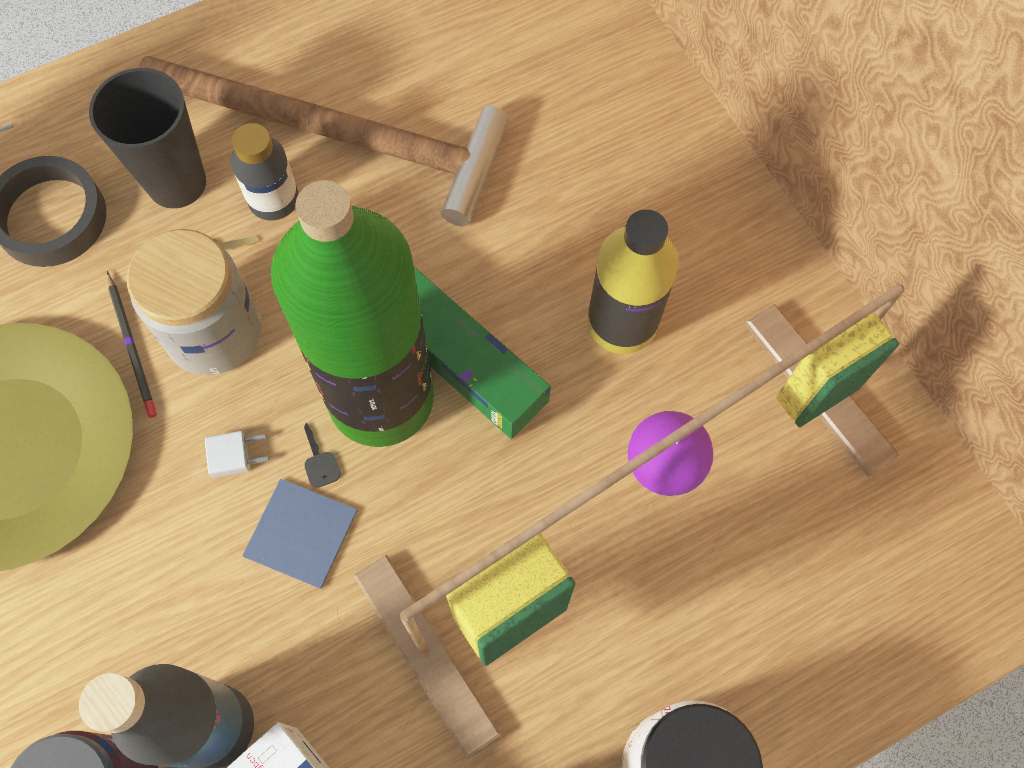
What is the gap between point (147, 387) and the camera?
885 mm

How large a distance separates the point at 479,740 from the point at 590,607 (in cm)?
12.9

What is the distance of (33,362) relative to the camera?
34.90 inches

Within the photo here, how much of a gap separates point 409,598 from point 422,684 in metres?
0.064

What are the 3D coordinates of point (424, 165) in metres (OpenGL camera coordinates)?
(-0.078, 0.194, -0.958)

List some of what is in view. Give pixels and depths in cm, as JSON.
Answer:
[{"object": "plug", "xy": [230, 453], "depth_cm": 85.5}]

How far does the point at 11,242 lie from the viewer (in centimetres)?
90.9

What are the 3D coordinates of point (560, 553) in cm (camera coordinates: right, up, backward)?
(3.8, -13.2, -84.5)

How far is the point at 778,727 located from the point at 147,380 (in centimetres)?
56.8

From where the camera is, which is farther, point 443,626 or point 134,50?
point 134,50

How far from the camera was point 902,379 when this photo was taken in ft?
2.952

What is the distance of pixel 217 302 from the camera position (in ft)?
2.629

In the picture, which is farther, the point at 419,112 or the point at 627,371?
the point at 419,112

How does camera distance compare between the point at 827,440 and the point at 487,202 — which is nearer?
the point at 827,440

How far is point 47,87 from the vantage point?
992mm

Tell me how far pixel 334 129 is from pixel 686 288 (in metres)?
0.339

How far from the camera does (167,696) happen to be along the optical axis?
637mm

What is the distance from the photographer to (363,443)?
87.0 centimetres
